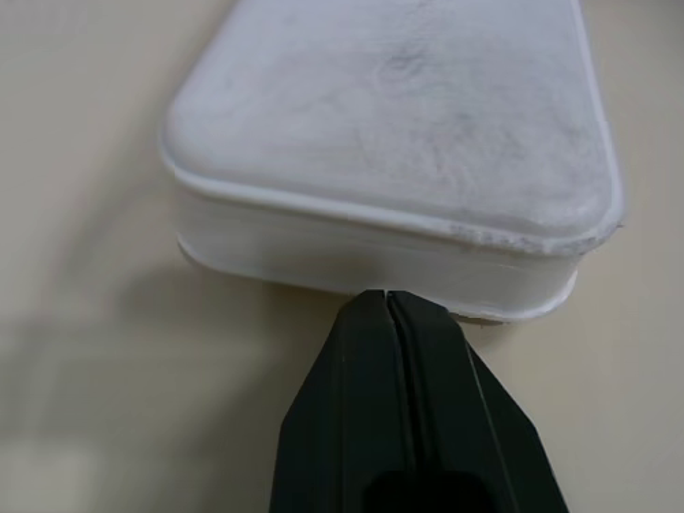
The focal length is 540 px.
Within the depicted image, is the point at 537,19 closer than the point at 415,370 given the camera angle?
No

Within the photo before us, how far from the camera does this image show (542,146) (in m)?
0.092

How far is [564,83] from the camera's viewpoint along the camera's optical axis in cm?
10.6

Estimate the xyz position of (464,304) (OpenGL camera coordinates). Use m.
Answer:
(0.022, -0.009, -0.096)

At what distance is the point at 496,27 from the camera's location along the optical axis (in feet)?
0.382

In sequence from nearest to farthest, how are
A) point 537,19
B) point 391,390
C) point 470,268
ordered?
point 391,390 → point 470,268 → point 537,19

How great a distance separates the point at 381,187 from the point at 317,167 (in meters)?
0.011

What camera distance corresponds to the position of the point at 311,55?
4.14 inches

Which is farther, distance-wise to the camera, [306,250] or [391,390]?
[306,250]

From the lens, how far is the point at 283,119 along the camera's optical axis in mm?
93

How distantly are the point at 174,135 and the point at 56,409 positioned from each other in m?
0.058

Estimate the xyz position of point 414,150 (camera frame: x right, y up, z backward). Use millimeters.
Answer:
(12, 17, -90)

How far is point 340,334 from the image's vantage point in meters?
0.072

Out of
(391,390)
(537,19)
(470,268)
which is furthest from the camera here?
(537,19)

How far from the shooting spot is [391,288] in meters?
0.096

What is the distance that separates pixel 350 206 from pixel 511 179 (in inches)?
1.04

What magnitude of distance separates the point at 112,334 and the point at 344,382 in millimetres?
67

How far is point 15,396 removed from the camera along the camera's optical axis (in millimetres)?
105

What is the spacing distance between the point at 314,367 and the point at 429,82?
60 mm

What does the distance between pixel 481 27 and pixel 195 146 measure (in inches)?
2.66

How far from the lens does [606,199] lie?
0.284 feet

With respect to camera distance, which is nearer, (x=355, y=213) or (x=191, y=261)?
(x=355, y=213)

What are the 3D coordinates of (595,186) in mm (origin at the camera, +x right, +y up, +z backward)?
(42, 12, -88)
